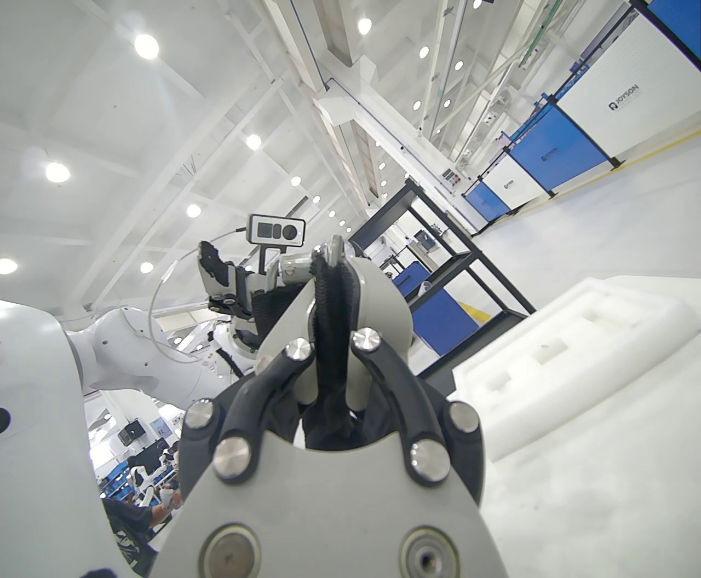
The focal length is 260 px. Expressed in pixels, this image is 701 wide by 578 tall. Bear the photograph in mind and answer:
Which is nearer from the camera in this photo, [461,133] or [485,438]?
[485,438]

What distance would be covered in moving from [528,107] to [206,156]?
6436 millimetres

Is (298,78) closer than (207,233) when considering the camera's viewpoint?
Yes

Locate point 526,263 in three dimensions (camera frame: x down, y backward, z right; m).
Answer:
(-0.219, -2.640, 2.015)

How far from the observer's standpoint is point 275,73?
370.2 cm

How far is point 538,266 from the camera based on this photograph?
2355mm

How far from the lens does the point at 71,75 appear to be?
2264mm

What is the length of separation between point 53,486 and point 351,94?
498.8cm

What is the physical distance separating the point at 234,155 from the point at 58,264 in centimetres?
303.1

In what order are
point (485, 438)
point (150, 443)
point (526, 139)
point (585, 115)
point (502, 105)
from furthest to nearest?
point (502, 105)
point (150, 443)
point (526, 139)
point (585, 115)
point (485, 438)

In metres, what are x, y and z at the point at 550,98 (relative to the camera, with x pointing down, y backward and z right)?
(-2.315, -2.949, 2.693)

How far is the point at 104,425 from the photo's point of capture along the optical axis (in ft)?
15.018

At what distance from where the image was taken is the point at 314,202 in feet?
22.301

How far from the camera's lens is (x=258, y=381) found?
0.080 meters

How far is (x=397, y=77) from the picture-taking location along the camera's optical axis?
476.5cm

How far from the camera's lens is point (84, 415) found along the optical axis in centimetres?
29.3

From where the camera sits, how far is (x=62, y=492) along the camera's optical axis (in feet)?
0.786

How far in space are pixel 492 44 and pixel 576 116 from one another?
12.507ft

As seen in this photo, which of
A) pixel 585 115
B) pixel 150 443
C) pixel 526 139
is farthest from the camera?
pixel 150 443

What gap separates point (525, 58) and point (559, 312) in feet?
23.317

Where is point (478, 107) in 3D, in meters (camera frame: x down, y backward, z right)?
(-4.207, -5.876, 3.420)

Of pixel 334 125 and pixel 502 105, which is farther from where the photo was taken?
pixel 502 105

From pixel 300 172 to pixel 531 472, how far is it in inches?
244.91
